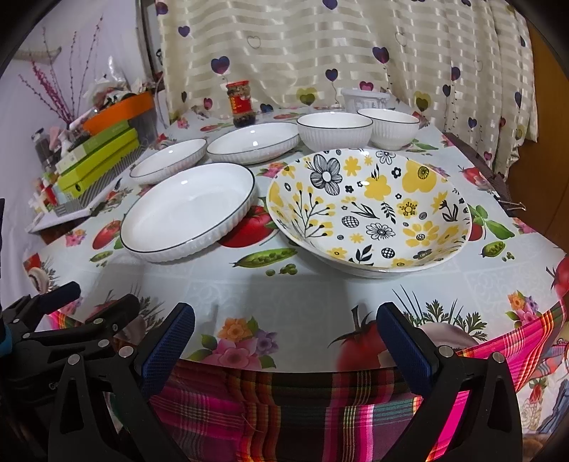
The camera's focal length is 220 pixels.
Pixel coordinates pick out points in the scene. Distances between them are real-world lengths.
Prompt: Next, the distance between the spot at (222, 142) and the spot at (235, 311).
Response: That's roughly 0.350 metres.

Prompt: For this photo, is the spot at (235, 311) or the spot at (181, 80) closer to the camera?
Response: Going with the spot at (235, 311).

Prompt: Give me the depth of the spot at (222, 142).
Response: About 0.389 metres from the camera.

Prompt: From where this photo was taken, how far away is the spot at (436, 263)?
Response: The spot at (436, 263) sits about 0.103 metres away.

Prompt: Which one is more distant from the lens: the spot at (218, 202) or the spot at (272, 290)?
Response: It would be the spot at (218, 202).

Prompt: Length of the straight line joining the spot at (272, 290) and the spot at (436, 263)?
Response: It's about 0.118 metres.

